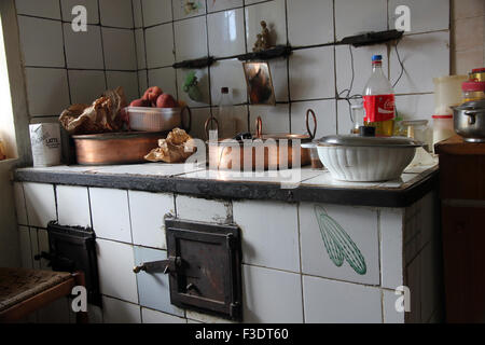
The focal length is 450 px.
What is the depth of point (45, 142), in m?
1.779
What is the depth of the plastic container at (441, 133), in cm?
139.1
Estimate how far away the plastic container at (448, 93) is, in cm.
140.1
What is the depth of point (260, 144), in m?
1.393
